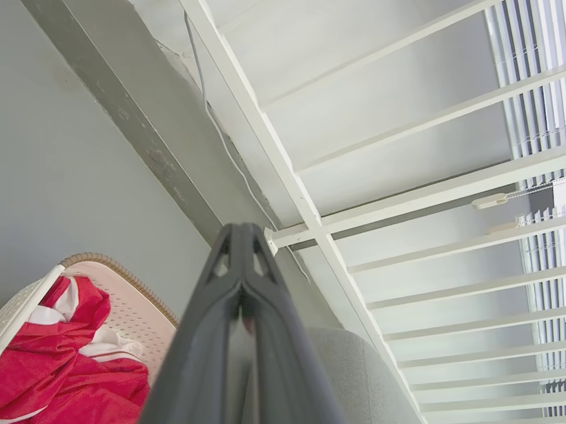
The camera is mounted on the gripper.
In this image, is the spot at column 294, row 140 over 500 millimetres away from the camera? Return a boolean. true
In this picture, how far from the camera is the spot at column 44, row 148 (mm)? 509 millimetres
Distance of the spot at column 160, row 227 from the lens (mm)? 724 millimetres
